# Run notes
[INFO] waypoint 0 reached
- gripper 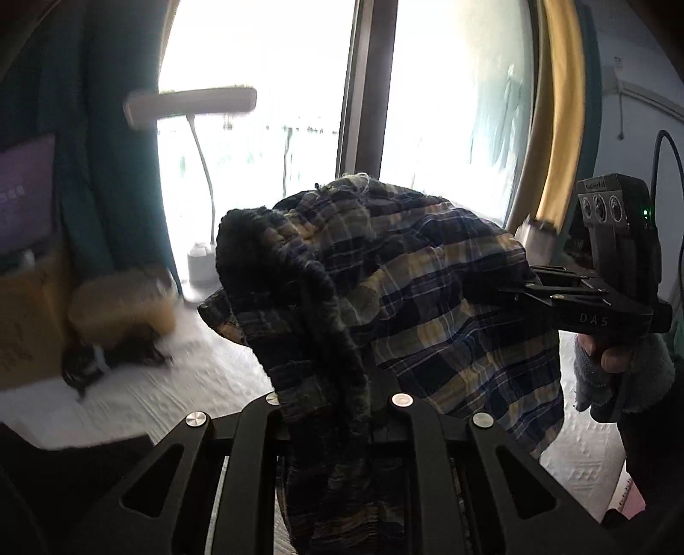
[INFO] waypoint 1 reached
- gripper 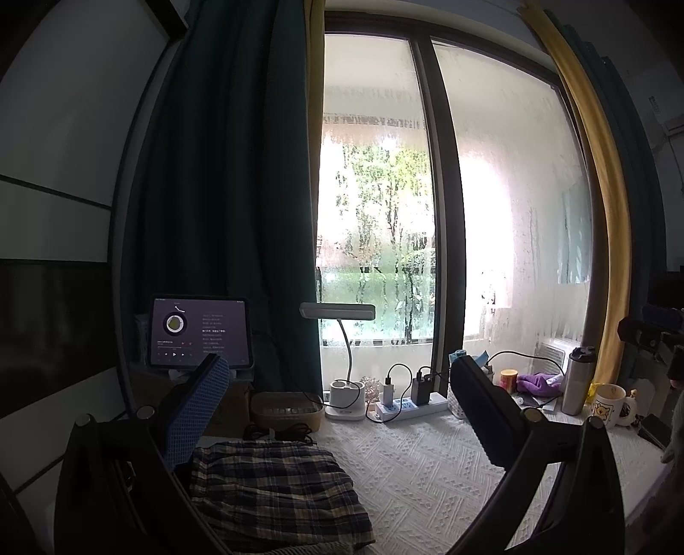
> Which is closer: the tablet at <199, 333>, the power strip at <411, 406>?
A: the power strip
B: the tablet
B
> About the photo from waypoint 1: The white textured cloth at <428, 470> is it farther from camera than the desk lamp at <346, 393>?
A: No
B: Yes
A
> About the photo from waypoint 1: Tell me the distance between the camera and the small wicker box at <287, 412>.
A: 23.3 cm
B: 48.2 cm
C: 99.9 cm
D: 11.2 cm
B
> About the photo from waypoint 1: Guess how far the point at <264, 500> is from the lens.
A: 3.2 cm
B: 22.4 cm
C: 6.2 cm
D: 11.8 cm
B
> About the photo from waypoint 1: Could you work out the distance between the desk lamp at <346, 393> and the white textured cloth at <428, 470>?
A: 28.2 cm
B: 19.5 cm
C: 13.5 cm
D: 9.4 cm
A
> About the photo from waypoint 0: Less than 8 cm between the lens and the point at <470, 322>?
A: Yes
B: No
B
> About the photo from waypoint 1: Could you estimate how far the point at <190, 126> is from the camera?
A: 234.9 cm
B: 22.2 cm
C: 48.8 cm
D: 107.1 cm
C
